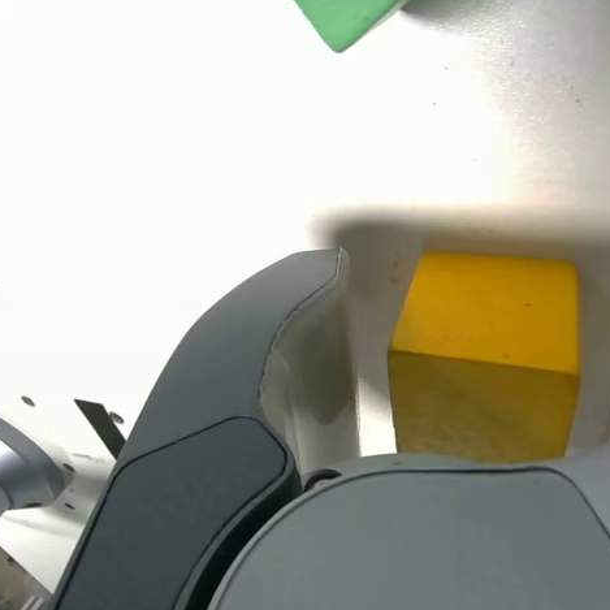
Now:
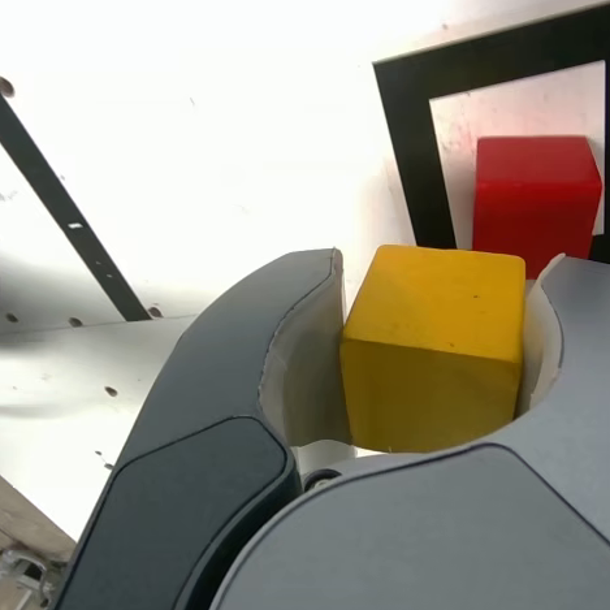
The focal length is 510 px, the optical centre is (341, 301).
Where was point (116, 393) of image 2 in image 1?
hidden
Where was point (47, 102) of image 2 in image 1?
hidden
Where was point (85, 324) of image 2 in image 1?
hidden
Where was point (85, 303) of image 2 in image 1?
hidden
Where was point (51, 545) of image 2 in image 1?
hidden
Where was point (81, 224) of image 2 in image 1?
hidden
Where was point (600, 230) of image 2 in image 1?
out of view
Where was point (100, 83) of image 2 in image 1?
hidden
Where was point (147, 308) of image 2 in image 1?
hidden
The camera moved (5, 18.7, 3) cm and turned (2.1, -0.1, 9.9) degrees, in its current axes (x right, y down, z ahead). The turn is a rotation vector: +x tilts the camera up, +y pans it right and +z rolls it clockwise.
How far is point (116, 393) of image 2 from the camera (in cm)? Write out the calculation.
Match in image 1: hidden, so can't triangulate
Estimated depth ≈ 36.9 cm
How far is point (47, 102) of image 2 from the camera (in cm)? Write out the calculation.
Match in image 1: hidden, so can't triangulate
Estimated depth ≈ 23.0 cm
